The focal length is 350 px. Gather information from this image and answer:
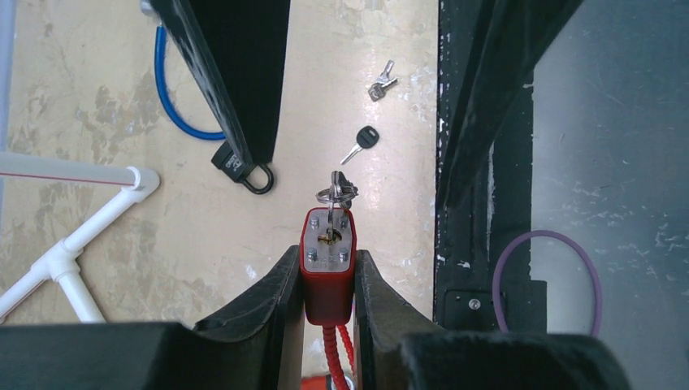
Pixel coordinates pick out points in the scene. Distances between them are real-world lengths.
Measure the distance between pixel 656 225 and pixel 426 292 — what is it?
10.64 inches

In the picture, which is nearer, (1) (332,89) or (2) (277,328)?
(2) (277,328)

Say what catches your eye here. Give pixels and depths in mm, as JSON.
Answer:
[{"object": "key", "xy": [335, 195], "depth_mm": 125}]

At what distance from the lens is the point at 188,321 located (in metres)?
0.50

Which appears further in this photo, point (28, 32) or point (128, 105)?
point (28, 32)

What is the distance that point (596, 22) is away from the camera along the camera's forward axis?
41.3cm

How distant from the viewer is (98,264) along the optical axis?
21.00 inches

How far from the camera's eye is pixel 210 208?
1.649ft

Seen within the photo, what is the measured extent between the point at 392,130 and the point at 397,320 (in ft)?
1.32

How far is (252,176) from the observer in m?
0.49

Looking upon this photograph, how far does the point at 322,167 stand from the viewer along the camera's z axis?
47.4cm

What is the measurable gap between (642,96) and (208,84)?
0.50m

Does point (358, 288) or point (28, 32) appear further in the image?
point (28, 32)

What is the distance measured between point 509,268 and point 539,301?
0.05m

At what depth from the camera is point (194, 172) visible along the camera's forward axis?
510mm

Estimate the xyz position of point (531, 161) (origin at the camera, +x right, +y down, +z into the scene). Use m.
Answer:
(0.219, -0.044, 0.419)

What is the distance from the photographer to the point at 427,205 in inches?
17.59

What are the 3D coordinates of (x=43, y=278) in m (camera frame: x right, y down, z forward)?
(-0.465, 0.122, 0.524)
